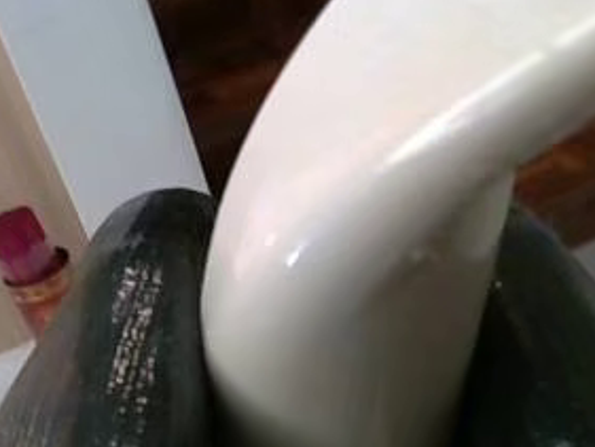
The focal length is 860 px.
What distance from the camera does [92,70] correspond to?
0.879 meters

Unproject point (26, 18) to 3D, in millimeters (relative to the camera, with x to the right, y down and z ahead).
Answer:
(-271, -206, 842)

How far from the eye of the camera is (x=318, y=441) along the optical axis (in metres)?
0.064

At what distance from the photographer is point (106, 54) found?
0.877m

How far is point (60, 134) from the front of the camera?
89.1 cm

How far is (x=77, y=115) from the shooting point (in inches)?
35.01

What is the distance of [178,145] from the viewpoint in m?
0.931

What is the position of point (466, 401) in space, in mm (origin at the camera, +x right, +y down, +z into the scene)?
(12, 13, 65)

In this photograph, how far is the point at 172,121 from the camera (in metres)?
0.920

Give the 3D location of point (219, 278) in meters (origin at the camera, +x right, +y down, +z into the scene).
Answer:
(-0.006, 0.004, 0.061)

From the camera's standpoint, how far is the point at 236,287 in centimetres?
5.9

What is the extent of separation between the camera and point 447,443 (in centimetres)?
6.8
